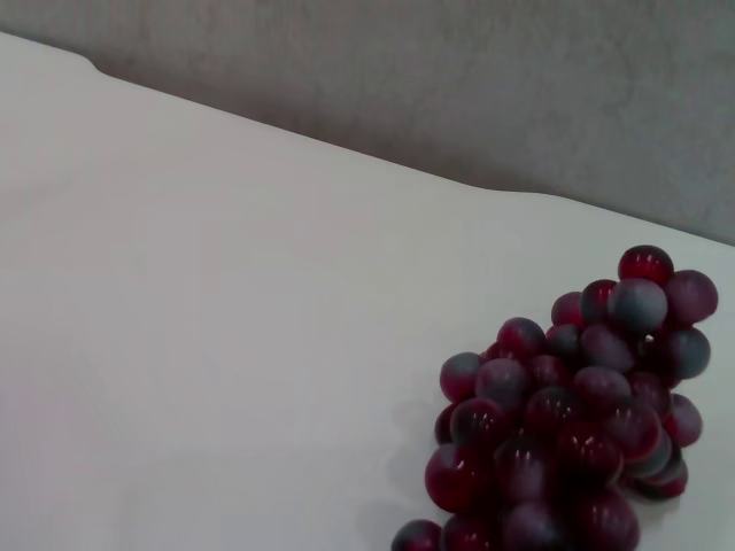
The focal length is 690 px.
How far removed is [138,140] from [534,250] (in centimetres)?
26.8

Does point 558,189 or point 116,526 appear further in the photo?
point 558,189

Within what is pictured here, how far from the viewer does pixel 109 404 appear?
0.26 metres

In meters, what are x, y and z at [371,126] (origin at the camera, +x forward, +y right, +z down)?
(0.523, -0.003, -0.113)

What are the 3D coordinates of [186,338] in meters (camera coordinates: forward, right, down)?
(0.297, -0.080, 0.026)

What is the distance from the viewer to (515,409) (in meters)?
0.21

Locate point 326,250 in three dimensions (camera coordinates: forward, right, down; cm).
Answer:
(37.2, -2.6, -1.4)

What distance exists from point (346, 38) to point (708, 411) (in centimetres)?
34.2

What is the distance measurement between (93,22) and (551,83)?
1.301 feet

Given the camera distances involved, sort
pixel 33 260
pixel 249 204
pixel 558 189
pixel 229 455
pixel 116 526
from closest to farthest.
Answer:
pixel 116 526 → pixel 229 455 → pixel 33 260 → pixel 249 204 → pixel 558 189

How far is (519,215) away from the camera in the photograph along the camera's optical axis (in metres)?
0.44

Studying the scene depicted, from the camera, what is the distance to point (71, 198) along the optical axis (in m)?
0.39

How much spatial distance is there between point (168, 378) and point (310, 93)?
1.037 ft

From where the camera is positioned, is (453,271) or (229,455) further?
(453,271)

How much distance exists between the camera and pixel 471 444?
7.82 inches

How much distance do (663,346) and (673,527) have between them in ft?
0.22

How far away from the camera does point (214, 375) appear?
0.915 ft

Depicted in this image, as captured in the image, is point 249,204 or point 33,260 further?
point 249,204

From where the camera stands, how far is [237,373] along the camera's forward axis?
0.924ft

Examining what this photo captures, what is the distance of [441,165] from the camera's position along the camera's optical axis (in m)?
0.51

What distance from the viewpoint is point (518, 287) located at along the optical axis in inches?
14.35

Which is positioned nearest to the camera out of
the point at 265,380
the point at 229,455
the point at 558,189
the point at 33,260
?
the point at 229,455

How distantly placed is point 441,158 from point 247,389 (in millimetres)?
287
